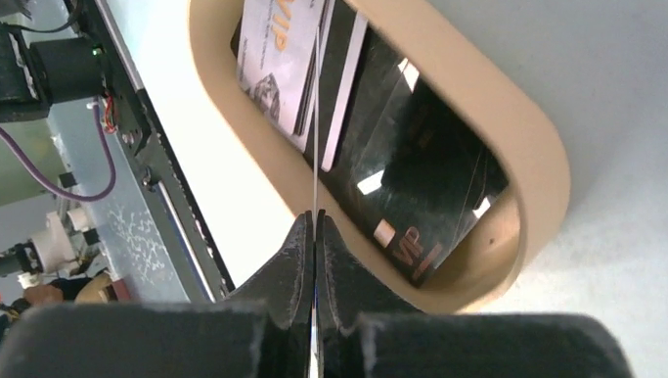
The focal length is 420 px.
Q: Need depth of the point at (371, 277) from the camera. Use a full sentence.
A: In this image, the depth of the point at (371, 277) is roughly 9.0cm.
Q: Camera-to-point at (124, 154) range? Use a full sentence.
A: From where the picture was taken, the point at (124, 154) is about 50.1cm away.
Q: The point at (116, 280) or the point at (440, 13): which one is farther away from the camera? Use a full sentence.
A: Of the point at (116, 280) and the point at (440, 13), the more distant from the viewpoint is the point at (116, 280).
